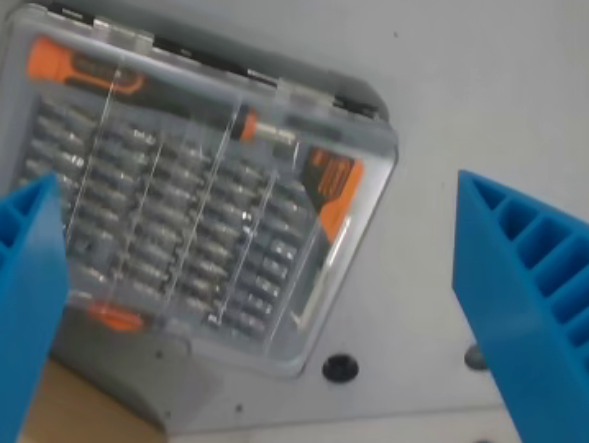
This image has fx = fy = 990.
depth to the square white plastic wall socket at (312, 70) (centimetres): can't see any square white plastic wall socket
